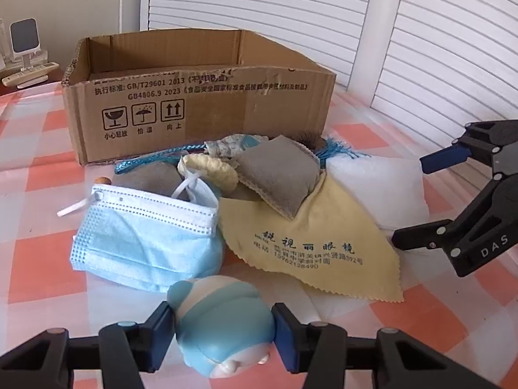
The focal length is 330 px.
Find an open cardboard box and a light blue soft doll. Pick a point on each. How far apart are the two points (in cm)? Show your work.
Open cardboard box: pixel (197, 91), depth ≈ 24.7 cm
Light blue soft doll: pixel (226, 323), depth ≈ 11.7 cm
Difference in the image plane ≈ 14.9 cm
Depth difference = 24.7 − 11.7 = 13.0 cm
Straight-line distance = √(difference in the image plane² + depth difference²) = √(14.9² + 13.0²) = 19.8 cm
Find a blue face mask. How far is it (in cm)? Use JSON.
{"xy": [145, 235], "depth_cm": 17.8}
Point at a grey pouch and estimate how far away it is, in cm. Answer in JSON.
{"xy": [278, 174], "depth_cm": 24.2}
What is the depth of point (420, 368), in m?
0.071
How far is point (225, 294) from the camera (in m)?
0.125
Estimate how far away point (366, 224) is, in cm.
23.0
